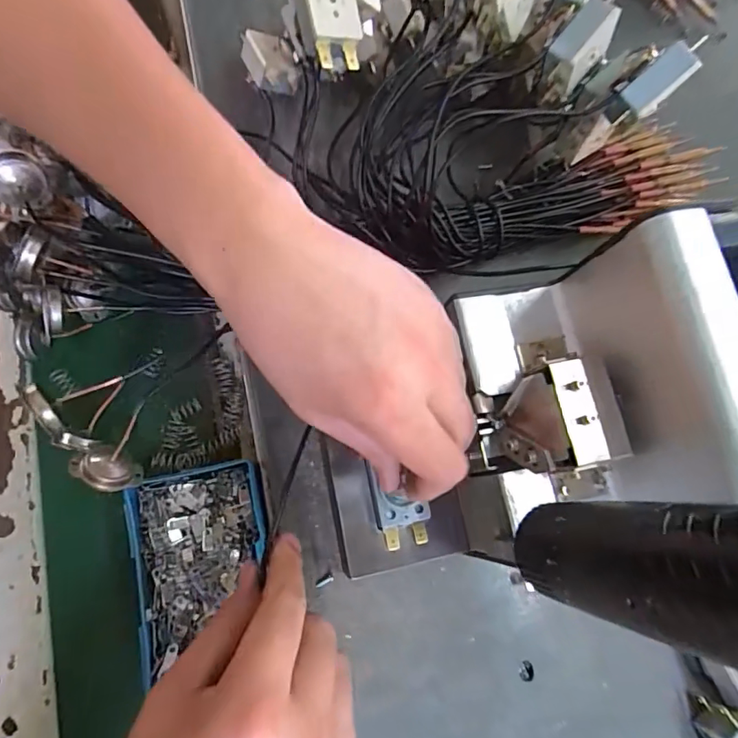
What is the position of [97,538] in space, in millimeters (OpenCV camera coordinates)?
(-166, 103, 305)

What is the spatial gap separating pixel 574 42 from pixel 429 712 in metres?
0.370

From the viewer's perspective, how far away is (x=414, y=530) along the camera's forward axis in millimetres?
263

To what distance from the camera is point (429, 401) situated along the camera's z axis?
0.190m

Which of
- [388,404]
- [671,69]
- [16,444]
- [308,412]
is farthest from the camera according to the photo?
[16,444]

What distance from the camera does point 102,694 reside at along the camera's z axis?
0.279 m

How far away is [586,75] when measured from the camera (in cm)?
28.8

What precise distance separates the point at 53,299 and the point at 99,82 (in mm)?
110

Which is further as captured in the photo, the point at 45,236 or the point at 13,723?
the point at 13,723

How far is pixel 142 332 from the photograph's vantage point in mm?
323

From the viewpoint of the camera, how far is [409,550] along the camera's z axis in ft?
0.857

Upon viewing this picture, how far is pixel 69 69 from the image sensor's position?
0.626 feet

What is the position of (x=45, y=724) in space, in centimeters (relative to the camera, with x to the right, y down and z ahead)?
(-17.0, 18.7, 26.2)

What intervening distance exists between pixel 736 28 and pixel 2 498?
726mm

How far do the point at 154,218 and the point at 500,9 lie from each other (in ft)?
0.710

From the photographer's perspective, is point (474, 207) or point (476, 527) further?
point (474, 207)

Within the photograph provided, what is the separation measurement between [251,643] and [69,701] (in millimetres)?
173

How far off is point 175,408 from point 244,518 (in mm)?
83

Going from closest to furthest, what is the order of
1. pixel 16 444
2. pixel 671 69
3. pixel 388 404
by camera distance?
pixel 388 404 → pixel 671 69 → pixel 16 444

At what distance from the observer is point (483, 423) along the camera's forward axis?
0.235 meters

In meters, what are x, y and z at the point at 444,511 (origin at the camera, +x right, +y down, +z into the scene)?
(0.041, 0.077, 0.271)

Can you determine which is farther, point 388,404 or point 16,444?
point 16,444

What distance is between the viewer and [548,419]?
214mm
